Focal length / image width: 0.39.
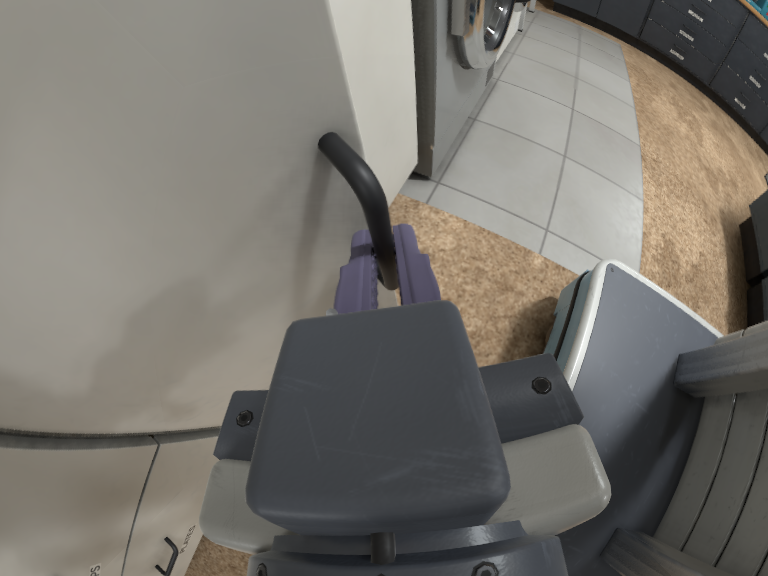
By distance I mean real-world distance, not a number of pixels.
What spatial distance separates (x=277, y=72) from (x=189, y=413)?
313 mm

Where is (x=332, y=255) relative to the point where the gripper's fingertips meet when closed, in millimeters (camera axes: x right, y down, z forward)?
(-33, 6, 19)

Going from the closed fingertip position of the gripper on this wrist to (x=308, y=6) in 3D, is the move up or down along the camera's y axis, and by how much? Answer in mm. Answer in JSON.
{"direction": "up", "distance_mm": 56}

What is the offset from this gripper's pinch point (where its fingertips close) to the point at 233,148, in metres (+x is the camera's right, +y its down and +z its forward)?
(-0.052, -0.021, -0.080)

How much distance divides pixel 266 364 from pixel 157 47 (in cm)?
26.9

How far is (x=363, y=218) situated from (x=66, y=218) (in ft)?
0.494

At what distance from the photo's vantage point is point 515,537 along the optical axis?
0.031 m

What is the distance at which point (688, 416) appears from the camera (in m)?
0.278

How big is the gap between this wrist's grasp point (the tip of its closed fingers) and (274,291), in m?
0.075

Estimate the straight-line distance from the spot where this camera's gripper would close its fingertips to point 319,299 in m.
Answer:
0.085

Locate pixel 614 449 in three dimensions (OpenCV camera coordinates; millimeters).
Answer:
(332, 233, 292)

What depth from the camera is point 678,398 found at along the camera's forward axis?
29.3cm

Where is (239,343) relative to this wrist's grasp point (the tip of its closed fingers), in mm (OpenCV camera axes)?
(-108, 68, 34)

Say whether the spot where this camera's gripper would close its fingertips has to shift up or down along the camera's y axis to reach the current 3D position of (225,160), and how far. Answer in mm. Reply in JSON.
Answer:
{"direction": "up", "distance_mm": 18}

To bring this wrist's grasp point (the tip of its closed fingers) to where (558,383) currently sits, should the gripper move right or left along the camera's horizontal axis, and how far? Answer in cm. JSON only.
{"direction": "right", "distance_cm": 3.8}

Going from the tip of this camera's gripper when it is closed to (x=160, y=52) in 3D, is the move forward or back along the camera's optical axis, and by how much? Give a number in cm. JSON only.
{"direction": "back", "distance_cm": 12.2}

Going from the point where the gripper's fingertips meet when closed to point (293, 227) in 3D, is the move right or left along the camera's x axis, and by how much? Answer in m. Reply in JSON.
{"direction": "left", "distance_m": 0.045}

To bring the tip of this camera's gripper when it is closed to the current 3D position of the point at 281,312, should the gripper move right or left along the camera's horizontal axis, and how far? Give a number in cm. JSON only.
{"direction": "left", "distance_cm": 7.4}

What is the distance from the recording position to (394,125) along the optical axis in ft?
1.448

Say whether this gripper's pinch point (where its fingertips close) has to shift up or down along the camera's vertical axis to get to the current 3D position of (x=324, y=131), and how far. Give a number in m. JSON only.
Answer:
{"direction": "up", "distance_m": 0.035}
